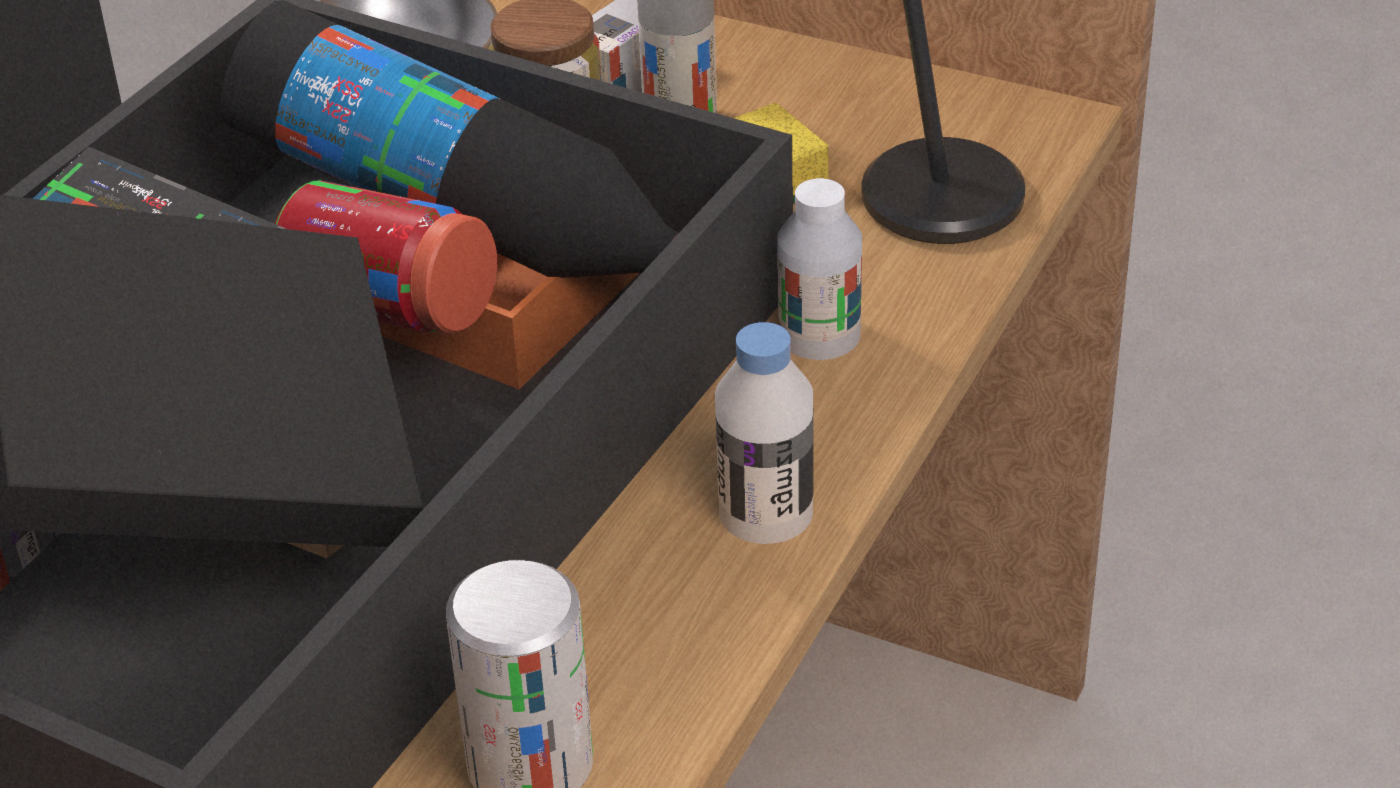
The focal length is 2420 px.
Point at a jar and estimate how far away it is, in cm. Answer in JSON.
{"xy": [406, 252], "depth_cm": 139.5}
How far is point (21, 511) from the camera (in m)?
1.20
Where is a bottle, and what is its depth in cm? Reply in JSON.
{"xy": [820, 273], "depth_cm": 147.5}
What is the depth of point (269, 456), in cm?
126.5
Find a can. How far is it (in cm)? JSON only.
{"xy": [520, 677], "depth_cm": 117.7}
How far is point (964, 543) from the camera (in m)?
2.06
